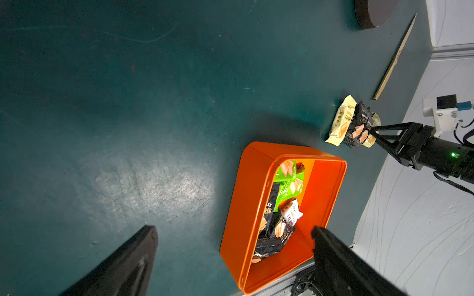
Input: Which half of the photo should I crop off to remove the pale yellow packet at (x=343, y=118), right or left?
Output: right
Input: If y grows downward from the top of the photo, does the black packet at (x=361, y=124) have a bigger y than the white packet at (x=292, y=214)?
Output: no
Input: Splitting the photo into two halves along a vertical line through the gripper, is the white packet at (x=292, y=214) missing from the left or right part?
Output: left
